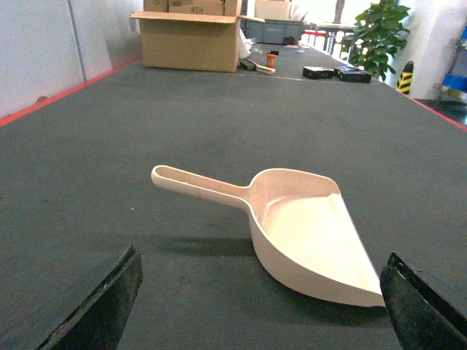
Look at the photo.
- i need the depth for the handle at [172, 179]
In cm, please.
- ~37.9 cm
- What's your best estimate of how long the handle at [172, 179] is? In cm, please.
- ~12.7 cm
